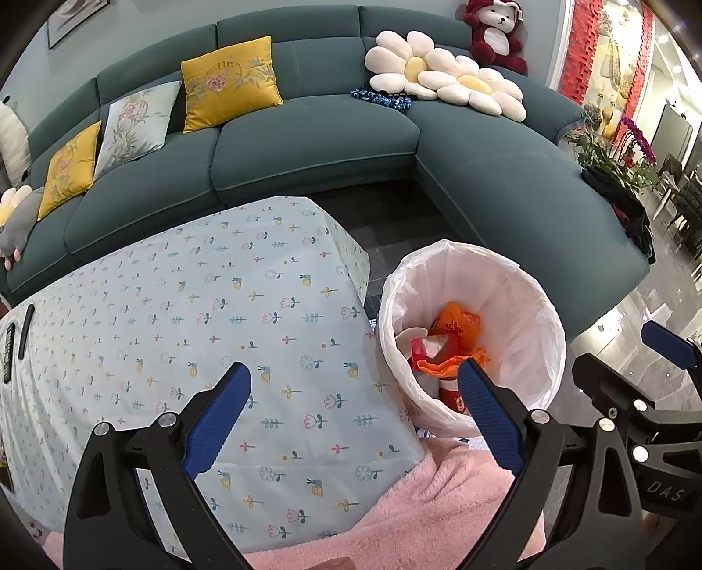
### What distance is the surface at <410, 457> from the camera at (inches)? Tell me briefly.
It's 8.8 inches away.

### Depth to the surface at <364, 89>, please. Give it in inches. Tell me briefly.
It's about 40.3 inches away.

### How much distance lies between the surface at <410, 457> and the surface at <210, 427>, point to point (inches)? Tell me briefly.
Straight line: 8.8 inches.

